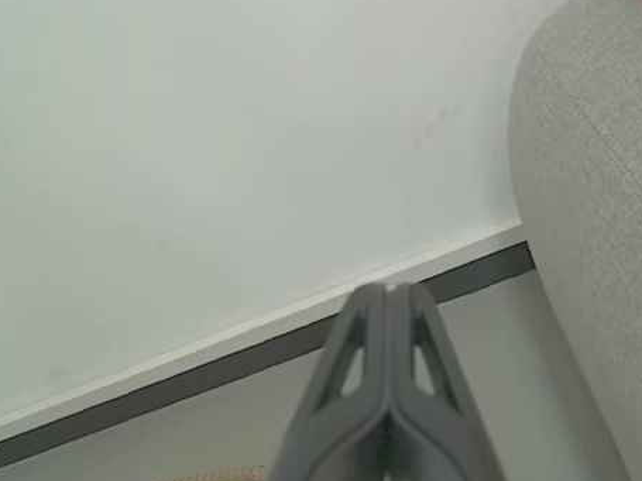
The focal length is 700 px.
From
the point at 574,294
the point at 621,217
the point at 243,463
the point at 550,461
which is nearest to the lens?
the point at 621,217

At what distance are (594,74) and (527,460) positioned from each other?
1.189 feet

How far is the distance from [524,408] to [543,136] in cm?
32.3

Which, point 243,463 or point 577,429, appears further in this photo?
point 243,463

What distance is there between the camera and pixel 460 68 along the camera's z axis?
24.23 inches

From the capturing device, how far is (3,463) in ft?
2.923

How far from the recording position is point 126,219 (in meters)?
0.697

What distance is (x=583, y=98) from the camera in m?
0.360

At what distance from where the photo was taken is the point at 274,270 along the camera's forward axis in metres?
0.740

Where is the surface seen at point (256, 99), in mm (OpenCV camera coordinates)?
(-59, -127, 628)

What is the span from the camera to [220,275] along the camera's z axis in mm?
741

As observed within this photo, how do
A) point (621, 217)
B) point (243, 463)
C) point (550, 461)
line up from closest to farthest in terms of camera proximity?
point (621, 217), point (550, 461), point (243, 463)

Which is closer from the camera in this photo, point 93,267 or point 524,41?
point 524,41

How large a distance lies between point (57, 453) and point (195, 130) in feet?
1.575

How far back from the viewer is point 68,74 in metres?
0.610

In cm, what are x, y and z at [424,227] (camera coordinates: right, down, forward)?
(10.7, -1.4, 71.7)

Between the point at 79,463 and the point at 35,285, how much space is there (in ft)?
0.798

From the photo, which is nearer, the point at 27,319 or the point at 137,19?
the point at 137,19

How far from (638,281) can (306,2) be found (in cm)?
39.8

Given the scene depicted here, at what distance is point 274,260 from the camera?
28.86 inches

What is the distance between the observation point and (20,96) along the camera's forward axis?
62.0 centimetres

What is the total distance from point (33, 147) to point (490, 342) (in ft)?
1.570

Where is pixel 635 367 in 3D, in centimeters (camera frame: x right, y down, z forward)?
(13.5, 5.5, 28.0)
